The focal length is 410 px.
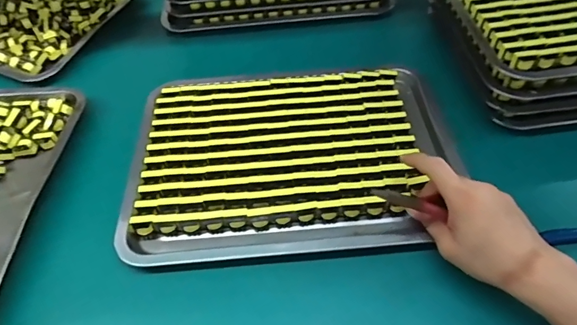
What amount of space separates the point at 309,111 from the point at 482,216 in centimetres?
24.8

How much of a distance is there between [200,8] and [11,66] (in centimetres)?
29.5

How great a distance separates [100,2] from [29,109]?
247 millimetres

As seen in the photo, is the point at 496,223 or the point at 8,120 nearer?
the point at 496,223

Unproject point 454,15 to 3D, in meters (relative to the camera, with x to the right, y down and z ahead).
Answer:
(0.224, -0.197, 0.547)

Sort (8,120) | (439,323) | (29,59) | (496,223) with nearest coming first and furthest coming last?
(496,223) → (439,323) → (8,120) → (29,59)

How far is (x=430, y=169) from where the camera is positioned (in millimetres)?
370

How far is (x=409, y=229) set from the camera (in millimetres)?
419

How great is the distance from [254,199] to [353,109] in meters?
0.18

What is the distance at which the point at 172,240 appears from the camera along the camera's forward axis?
43.7cm

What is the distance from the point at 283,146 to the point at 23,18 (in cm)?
48.1

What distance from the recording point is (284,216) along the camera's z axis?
1.423 feet

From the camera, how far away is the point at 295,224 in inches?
17.38

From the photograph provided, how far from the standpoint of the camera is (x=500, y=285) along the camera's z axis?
349mm

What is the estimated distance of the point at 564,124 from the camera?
504 millimetres

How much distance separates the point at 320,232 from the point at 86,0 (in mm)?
563

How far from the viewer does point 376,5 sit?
690 mm

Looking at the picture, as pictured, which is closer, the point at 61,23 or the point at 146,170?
the point at 146,170

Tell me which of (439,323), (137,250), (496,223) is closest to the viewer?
(496,223)

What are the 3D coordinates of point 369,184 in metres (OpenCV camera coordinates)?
(0.087, 0.024, 0.438)

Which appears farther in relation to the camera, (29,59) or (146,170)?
(29,59)

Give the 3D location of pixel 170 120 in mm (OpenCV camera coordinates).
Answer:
(-148, -53, 512)

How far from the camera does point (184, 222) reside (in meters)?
0.43
